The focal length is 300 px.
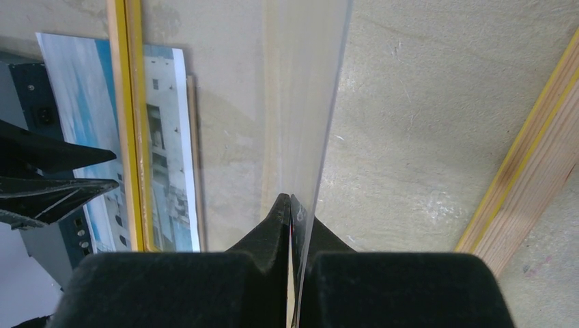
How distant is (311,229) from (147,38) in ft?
0.86

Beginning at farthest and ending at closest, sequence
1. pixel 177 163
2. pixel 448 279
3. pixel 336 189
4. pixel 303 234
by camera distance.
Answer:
pixel 177 163 → pixel 336 189 → pixel 303 234 → pixel 448 279

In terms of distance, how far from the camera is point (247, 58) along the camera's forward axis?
0.21m

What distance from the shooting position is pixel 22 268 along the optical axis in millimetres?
743

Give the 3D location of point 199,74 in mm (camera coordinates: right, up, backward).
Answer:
(-79, 78, -245)

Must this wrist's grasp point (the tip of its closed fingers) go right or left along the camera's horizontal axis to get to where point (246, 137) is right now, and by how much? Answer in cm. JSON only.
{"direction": "left", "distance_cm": 3.7}

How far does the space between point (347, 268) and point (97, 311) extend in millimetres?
27

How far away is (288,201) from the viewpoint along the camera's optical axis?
128 mm

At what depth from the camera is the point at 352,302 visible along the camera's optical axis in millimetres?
31

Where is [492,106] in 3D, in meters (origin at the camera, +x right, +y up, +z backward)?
(0.095, 0.030, -0.142)

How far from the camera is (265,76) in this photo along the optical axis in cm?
21.0

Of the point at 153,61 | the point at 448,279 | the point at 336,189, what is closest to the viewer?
the point at 448,279

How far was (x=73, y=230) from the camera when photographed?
19.20 inches

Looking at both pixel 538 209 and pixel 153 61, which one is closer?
pixel 538 209

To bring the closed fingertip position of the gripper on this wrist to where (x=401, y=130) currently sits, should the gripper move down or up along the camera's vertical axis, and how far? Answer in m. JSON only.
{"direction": "up", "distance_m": 0.037}

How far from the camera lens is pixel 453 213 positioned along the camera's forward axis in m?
0.17

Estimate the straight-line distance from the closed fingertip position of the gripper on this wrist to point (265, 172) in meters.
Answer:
0.09

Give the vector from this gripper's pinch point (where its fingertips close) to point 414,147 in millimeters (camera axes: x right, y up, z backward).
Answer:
(69, 27, -18)

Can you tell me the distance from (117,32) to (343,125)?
0.698 feet

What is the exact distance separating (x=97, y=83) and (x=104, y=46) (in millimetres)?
50

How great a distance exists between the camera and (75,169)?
0.36m

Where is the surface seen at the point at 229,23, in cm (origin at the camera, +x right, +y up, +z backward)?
(-4.8, 10.5, -21.3)

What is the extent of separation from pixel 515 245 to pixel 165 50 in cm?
28.6

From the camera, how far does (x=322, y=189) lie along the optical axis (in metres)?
0.21

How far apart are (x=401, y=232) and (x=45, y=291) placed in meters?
1.01

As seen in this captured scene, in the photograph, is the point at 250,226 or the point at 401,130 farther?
the point at 250,226

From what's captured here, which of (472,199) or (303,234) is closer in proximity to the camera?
(303,234)
